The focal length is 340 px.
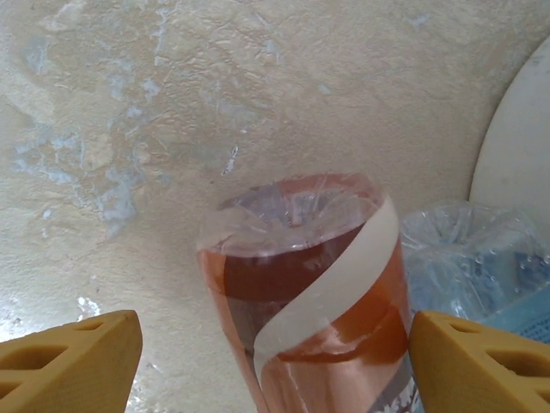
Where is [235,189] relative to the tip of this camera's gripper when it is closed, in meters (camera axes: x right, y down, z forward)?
(-0.015, -0.040, 0.037)

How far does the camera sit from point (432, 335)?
0.266ft

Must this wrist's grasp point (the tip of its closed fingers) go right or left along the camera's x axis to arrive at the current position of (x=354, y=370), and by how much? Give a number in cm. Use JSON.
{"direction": "right", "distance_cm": 1.9}

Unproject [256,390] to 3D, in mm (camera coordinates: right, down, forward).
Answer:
(-4, 49, 89)

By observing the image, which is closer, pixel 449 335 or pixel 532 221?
pixel 449 335

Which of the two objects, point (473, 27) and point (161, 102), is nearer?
point (161, 102)

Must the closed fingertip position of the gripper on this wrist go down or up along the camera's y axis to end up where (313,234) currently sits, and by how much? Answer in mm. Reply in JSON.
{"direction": "up", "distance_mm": 27}

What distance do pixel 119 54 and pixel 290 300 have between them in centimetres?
9.8

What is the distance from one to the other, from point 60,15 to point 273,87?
0.073 meters

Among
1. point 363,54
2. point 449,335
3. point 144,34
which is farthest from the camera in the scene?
point 363,54

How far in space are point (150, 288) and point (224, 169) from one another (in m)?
0.053

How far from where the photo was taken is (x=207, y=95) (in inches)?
4.83

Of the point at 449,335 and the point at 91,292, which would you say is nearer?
the point at 449,335

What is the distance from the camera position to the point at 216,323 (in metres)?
0.138

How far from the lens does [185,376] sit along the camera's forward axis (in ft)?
0.450

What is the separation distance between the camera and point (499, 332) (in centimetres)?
7.7

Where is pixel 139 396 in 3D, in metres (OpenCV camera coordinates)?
(-0.053, 0.076, 0.133)

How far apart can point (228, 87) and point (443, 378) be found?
11.0cm

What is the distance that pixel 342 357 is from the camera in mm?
80

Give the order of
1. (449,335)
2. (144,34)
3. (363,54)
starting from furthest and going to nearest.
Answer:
(363,54) > (144,34) > (449,335)

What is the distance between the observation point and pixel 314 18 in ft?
0.424

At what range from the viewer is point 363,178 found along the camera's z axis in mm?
145

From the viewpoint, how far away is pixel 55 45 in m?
0.107

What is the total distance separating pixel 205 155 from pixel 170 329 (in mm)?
69

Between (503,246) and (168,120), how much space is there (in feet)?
0.434

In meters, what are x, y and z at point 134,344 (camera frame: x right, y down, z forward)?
(-0.038, 0.038, 0.091)

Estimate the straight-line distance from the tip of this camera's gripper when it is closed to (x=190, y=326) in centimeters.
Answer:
5.5
